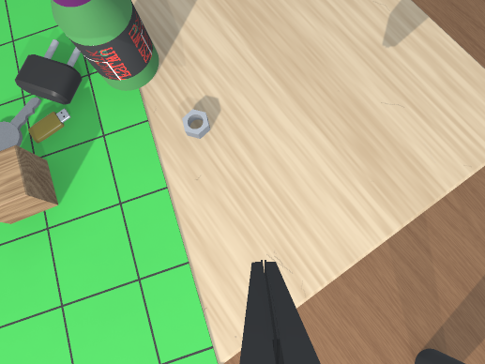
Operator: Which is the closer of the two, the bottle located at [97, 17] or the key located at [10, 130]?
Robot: the bottle
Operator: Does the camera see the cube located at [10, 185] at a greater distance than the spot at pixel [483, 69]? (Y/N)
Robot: N
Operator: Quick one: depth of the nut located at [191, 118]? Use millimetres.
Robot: 243 millimetres
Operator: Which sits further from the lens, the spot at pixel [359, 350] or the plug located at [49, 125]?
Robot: the spot at pixel [359, 350]
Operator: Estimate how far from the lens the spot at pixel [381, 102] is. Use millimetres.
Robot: 241 millimetres
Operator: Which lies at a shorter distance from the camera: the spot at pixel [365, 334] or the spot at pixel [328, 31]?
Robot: the spot at pixel [328, 31]
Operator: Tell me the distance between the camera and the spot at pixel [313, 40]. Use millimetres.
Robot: 255 millimetres
